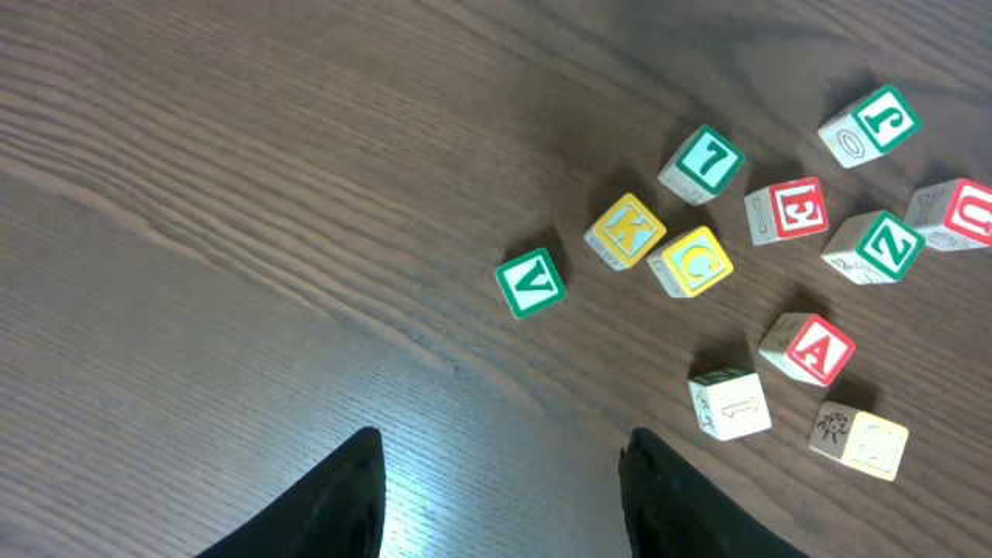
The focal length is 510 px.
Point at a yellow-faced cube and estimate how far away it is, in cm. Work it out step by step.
Location: (690, 262)
Edges: (660, 283), (719, 246)
Size in the image = √((719 − 660)² + (283 − 246)²) = 70 px
Physical size ≈ 3.7 cm
Distance = focal length × physical size / size in the image = 510 × 3.7 / 70 = 27.0 cm
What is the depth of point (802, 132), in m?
0.306
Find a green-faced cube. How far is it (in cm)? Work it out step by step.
Location: (876, 245)
Edges: (852, 279), (896, 217)
Size in the image = √((896 − 852)² + (279 − 217)²) = 76 px
Physical size ≈ 4.0 cm
Distance = focal length × physical size / size in the image = 510 × 4.0 / 76 = 26.8 cm
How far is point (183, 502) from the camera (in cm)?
29.2
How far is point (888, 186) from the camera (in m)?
0.304
